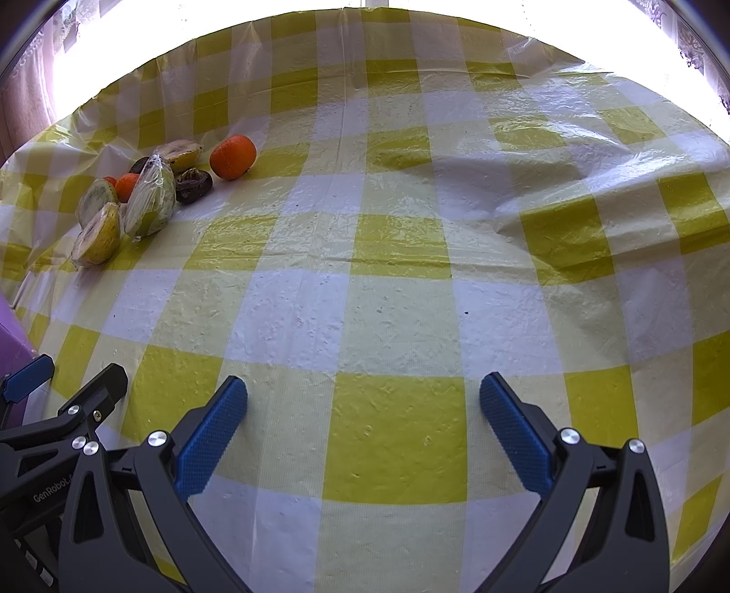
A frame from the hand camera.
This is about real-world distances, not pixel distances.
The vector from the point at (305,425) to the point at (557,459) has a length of 0.09 meters.
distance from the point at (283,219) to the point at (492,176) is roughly 0.15 meters
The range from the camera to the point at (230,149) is 0.20 meters.
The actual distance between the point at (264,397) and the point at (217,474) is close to 0.04 meters.
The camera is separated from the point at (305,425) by 0.10 meters.
